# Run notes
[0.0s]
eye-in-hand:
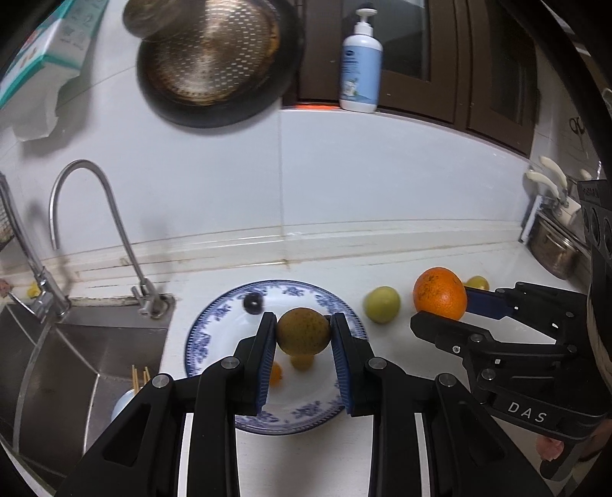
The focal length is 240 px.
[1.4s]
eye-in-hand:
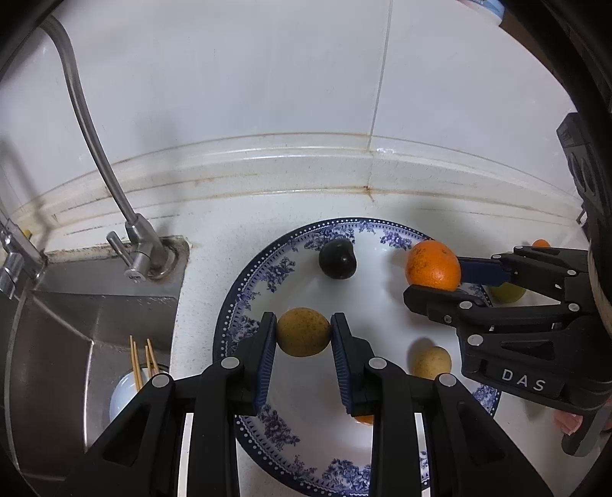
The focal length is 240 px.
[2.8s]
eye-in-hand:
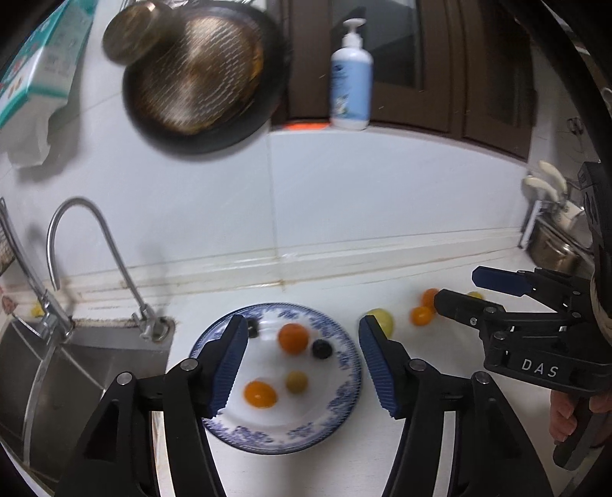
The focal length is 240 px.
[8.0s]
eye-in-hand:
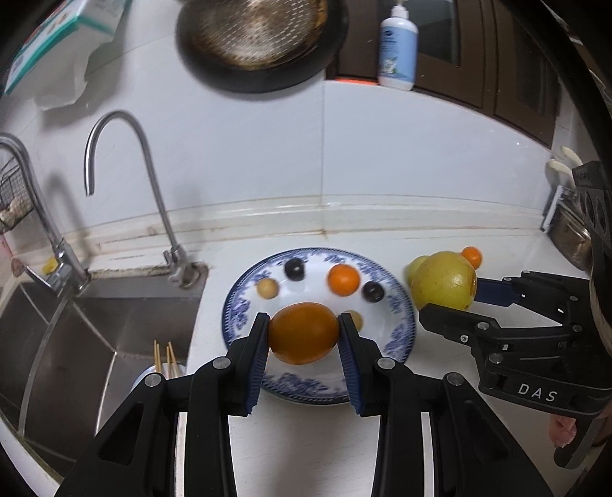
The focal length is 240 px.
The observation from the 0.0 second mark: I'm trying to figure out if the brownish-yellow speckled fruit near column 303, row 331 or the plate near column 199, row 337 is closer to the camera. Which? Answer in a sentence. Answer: Of the brownish-yellow speckled fruit near column 303, row 331 and the plate near column 199, row 337, the camera is closer to the brownish-yellow speckled fruit.
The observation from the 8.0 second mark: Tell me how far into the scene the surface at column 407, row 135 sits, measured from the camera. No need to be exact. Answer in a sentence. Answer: Relative to the camera, the surface at column 407, row 135 sits at a depth of 310mm.
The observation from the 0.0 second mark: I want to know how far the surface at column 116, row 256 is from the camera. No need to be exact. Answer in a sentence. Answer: In camera coordinates, the surface at column 116, row 256 has a depth of 339mm.
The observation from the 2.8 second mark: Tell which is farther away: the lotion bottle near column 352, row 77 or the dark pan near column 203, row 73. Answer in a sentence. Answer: From the camera's viewpoint, the farther of the lotion bottle near column 352, row 77 and the dark pan near column 203, row 73 is the lotion bottle.
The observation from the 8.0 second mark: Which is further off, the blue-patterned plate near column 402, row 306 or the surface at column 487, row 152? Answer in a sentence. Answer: Between the blue-patterned plate near column 402, row 306 and the surface at column 487, row 152, the more distant from the lens is the surface at column 487, row 152.
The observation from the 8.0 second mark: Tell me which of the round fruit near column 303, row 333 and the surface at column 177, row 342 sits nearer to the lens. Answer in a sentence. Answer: Out of the round fruit near column 303, row 333 and the surface at column 177, row 342, closest to the camera is the round fruit near column 303, row 333.
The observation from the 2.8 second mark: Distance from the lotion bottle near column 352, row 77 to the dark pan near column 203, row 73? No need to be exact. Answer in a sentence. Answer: The dark pan near column 203, row 73 and the lotion bottle near column 352, row 77 are 197mm apart.
